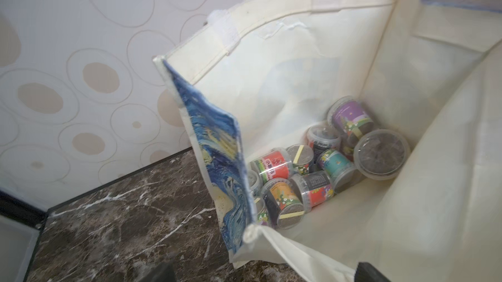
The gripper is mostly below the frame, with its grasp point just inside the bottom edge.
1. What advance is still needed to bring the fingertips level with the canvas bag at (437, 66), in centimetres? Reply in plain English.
The axial distance from the jaws to the canvas bag at (437, 66) is 16 centimetres.
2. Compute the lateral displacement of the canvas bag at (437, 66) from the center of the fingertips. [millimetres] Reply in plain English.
The side-to-side move that centers the gripper on the canvas bag at (437, 66) is 188 millimetres to the right.
